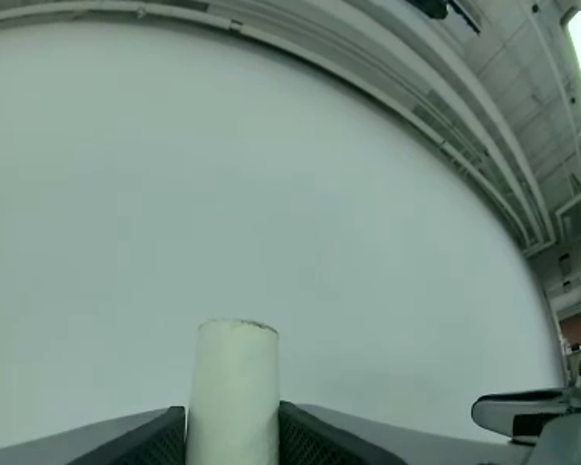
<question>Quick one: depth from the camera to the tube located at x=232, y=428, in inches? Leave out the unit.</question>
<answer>3.1</answer>
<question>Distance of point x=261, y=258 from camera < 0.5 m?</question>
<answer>yes</answer>
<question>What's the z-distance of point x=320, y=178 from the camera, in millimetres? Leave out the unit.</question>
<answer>487</answer>
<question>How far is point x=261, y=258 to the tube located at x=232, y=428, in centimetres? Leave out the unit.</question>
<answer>22.7</answer>
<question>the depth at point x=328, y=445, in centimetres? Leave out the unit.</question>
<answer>6.4</answer>
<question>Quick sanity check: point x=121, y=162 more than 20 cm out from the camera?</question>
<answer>yes</answer>
